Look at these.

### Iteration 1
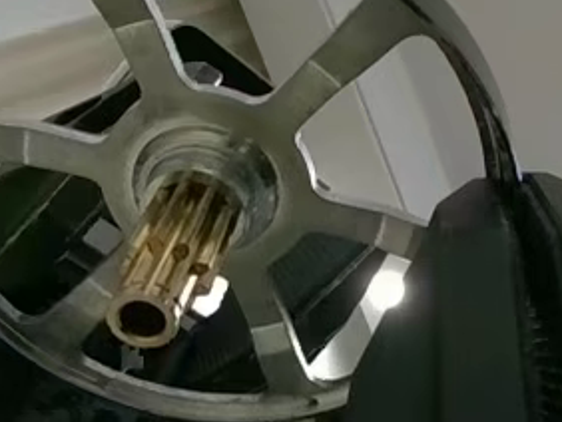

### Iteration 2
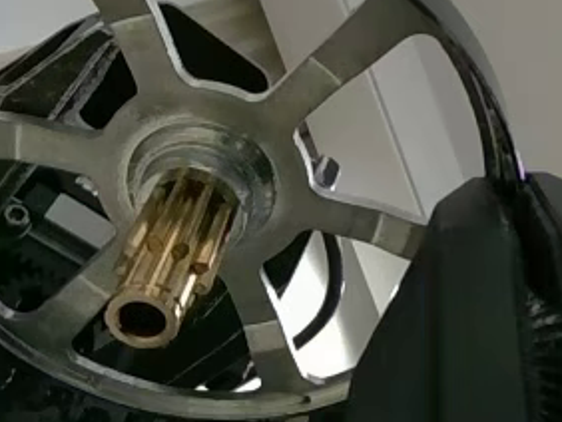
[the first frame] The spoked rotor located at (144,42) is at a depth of four inches.
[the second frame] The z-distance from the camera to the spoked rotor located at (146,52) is four inches.
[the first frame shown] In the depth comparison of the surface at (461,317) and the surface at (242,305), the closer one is the surface at (461,317).
